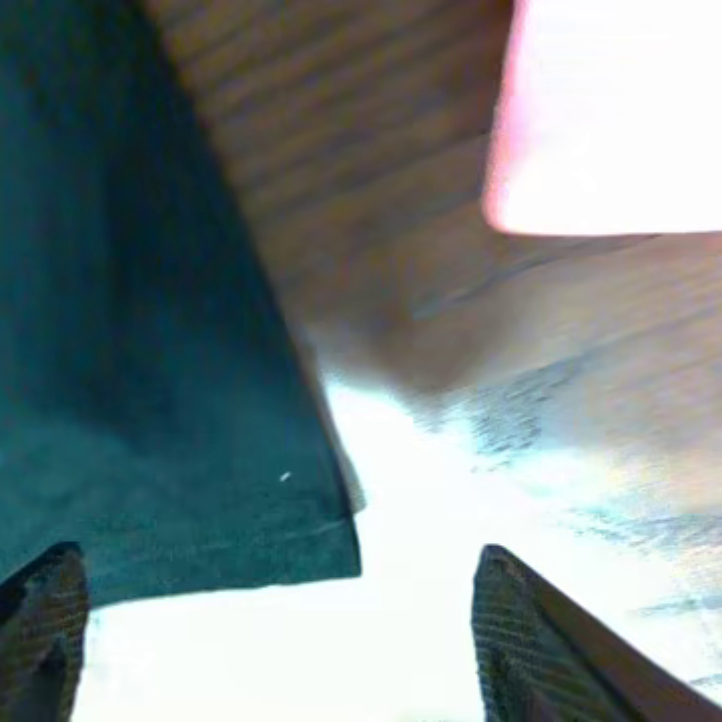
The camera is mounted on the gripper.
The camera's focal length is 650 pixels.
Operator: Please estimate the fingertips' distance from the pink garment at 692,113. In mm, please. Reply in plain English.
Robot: Close to 84 mm.
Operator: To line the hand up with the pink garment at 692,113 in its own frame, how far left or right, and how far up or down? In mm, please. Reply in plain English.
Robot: It's 51 mm right and 66 mm up.
